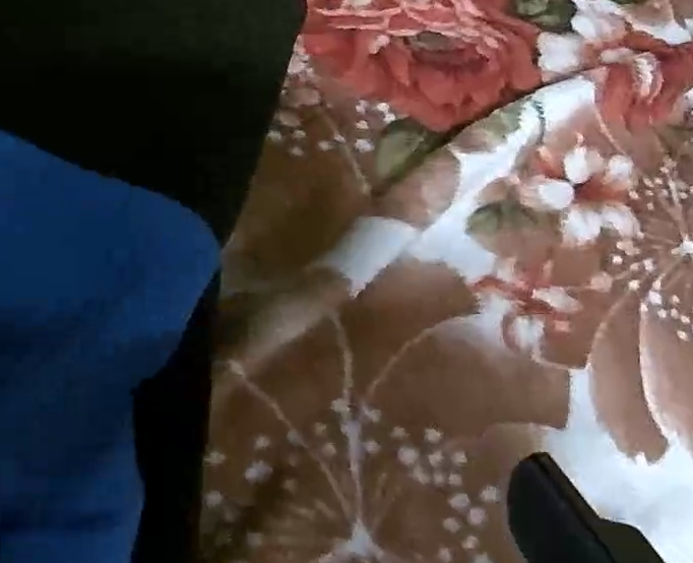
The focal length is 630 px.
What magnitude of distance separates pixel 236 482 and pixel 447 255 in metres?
0.119

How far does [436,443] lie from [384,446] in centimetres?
1.9

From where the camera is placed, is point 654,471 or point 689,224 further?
point 689,224

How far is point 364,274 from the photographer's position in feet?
0.688

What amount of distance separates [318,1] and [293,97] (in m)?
0.069

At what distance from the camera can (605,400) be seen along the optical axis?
0.238 metres

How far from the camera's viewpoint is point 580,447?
0.226m

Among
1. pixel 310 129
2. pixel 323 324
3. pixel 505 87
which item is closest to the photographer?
pixel 323 324

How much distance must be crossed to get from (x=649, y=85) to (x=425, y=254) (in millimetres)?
177

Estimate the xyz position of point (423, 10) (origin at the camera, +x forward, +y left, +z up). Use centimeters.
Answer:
(30.0, -4.3, 13.9)

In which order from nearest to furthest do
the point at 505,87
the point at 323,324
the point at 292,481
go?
1. the point at 292,481
2. the point at 323,324
3. the point at 505,87

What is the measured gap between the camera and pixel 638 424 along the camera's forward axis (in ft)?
0.781

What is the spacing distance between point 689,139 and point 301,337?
27.0 cm

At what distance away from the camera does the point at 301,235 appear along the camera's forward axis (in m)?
0.230

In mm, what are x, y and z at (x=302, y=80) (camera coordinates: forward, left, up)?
(261, 18, 87)

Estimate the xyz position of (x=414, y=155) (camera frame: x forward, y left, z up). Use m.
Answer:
(0.260, -0.029, 0.053)

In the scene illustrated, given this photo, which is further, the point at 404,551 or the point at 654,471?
the point at 654,471

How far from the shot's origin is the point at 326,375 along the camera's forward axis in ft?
0.686

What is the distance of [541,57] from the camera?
31.0 cm

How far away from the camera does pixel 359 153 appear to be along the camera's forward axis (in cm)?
25.3

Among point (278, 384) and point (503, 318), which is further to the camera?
point (503, 318)

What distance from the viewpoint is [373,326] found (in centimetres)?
22.3

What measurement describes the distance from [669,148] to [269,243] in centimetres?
23.9
